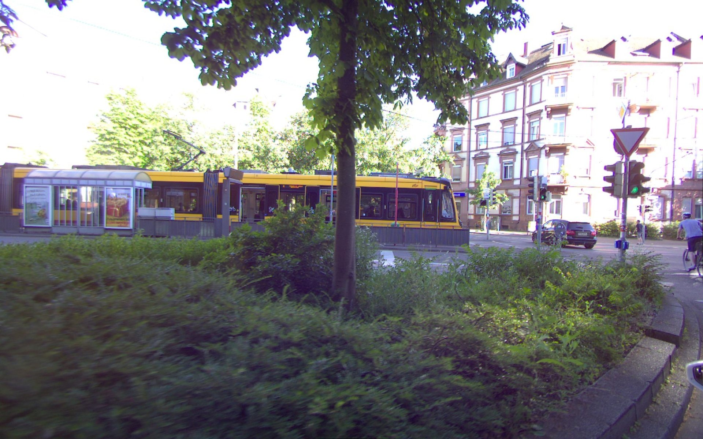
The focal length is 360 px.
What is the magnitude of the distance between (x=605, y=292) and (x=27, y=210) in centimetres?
2210

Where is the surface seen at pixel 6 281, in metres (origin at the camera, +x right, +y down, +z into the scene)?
(-2.73, 0.45, 2.83)

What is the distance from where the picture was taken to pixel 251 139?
33.2 m

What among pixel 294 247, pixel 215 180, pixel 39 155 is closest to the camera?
pixel 294 247

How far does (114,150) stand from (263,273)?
3896cm

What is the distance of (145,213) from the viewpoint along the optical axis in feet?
54.2

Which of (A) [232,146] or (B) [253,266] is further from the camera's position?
(A) [232,146]

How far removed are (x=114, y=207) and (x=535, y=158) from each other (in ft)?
118

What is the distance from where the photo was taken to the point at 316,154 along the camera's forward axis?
427cm

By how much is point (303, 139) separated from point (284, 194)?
56.7ft

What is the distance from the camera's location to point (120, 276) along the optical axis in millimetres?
3540

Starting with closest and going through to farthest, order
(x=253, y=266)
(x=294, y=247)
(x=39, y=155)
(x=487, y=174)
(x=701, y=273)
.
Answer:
(x=253, y=266)
(x=294, y=247)
(x=701, y=273)
(x=487, y=174)
(x=39, y=155)

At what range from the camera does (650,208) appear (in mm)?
34619

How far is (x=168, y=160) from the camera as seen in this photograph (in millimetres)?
36826

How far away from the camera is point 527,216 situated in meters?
37.2

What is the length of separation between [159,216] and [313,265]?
13.9 metres

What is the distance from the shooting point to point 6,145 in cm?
4173

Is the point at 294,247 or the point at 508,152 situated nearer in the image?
the point at 294,247

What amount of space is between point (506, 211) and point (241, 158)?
95.6 ft

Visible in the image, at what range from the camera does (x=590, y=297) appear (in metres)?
5.01

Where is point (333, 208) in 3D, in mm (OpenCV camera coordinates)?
(-255, -161, 4362)

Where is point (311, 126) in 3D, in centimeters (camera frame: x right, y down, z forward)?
(-56, -119, 470)

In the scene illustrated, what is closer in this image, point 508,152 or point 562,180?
point 562,180
